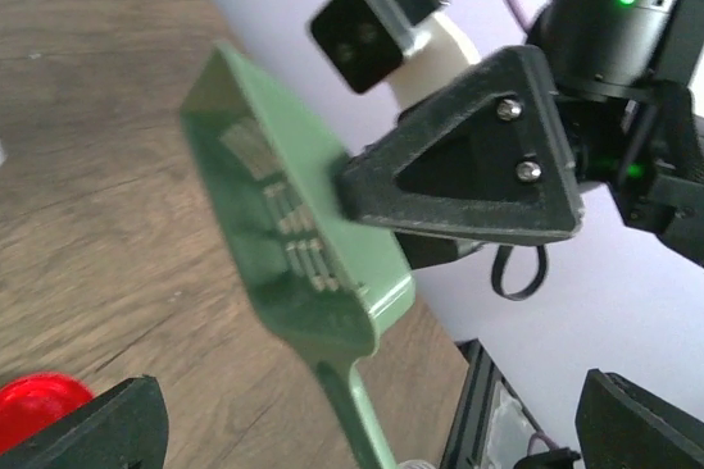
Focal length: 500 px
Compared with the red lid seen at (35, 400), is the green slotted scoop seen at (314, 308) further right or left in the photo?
right
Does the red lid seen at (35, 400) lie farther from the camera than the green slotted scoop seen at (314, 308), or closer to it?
farther
